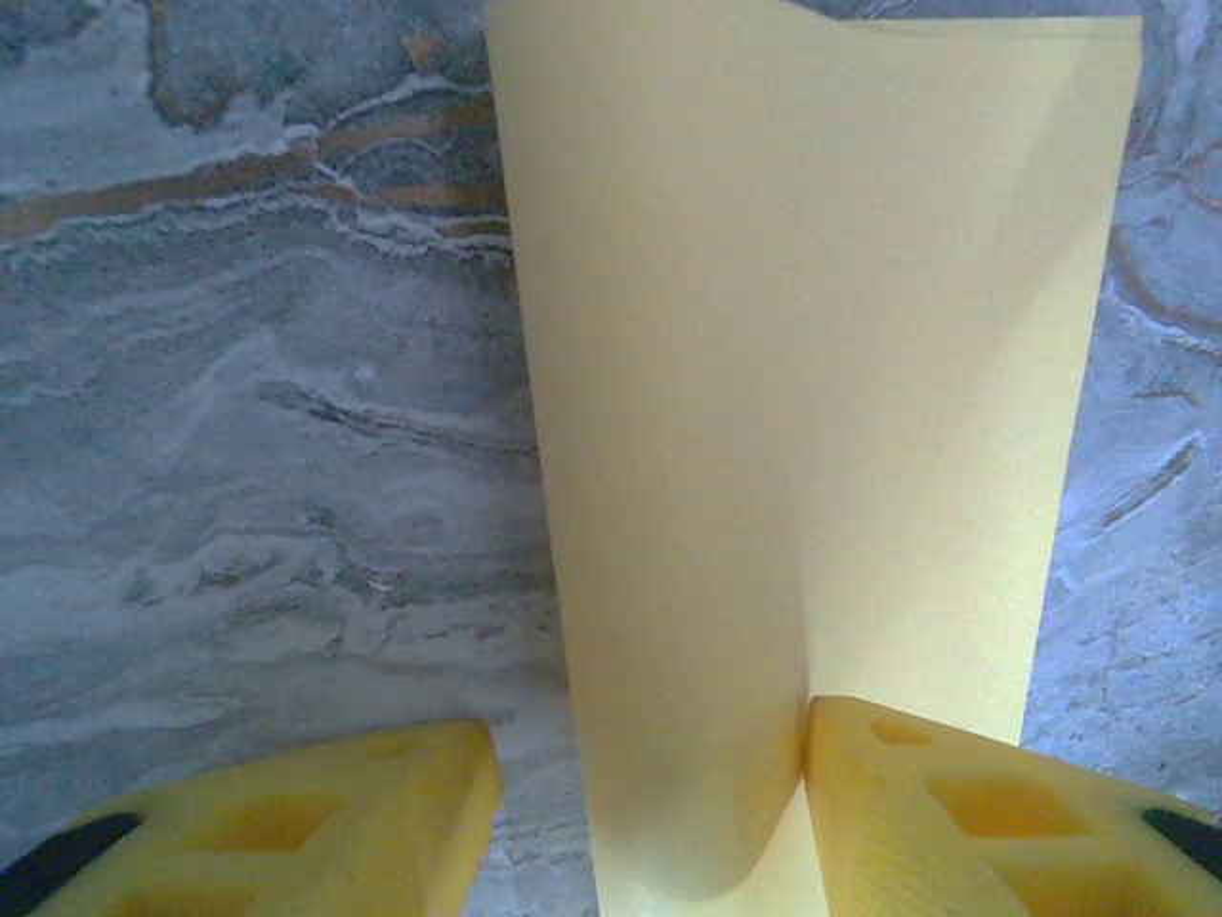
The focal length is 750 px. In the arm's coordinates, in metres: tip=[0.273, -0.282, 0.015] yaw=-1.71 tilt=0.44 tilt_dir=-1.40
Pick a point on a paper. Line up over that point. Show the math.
Paper: at (812, 237)
Going straight down, the gripper lands at: (631, 741)
Error right in the image ≈ 0.022 m
Error up in the image ≈ 0.060 m
Image right, in the arm's axes = (cos(yaw), sin(yaw)) = (cos(-1.71), sin(-1.71)) = (-0.139, -0.990)
Image up, in the arm's axes = (-sin(yaw), cos(yaw)) = (0.990, -0.139)
Move = error right × image right + error up × image up = 0.022 × (-0.139, -0.990) + 0.060 × (0.990, -0.139) = (0.056, -0.030) m
Goal = tip + move = (0.273, -0.282) + (0.056, -0.030) = (0.329, -0.312) m
Length of the move = √(0.056² + (-0.030)²) = 0.064 m
Lined up before the move (within 0.02 m)? 0.064 ≥ 0.02, so no
